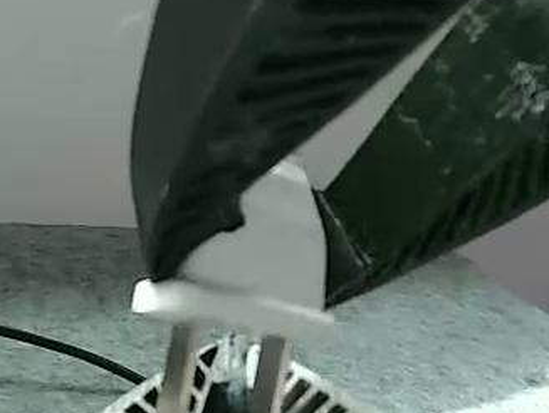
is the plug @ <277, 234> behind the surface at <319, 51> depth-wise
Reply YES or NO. YES
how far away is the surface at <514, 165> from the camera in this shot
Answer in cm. I'd say 9.9 centimeters.
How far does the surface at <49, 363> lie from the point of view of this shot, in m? That's 0.293 meters.
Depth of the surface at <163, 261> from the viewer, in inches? About 3.4 inches.
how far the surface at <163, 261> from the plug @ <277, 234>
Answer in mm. Approximately 16 millimeters.
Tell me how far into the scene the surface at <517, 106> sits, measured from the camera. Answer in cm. Its depth is about 9.4 centimeters.
